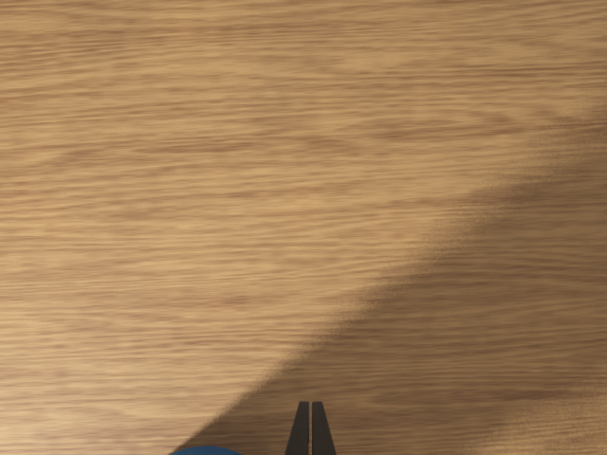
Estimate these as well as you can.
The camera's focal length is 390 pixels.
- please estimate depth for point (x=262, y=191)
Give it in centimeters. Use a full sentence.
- From where the picture was taken, point (x=262, y=191) is about 20.6 centimeters away.
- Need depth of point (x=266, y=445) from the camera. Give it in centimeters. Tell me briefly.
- The z-distance from the camera to point (x=266, y=445) is 21.2 centimeters.
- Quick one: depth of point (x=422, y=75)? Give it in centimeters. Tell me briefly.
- The scene depth at point (x=422, y=75) is 20.3 centimeters.
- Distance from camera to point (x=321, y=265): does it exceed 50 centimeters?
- No
